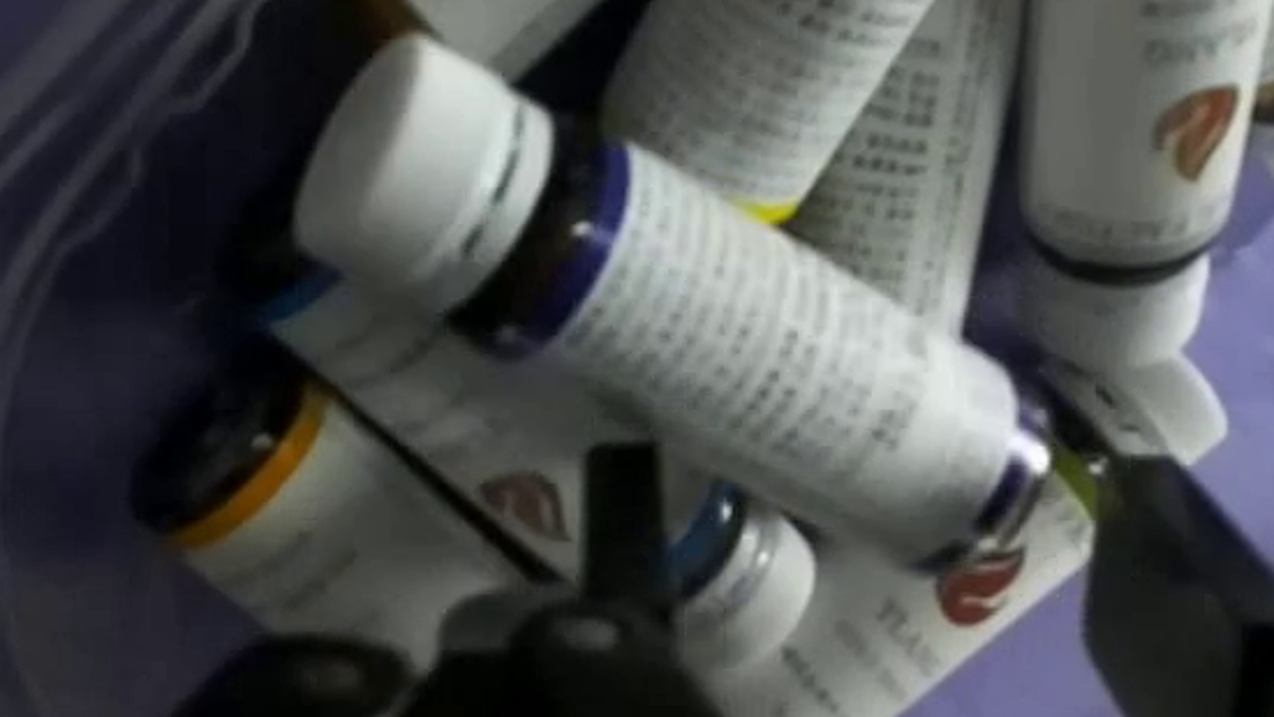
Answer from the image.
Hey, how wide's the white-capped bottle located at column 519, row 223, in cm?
2.1
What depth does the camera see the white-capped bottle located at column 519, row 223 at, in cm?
14.5
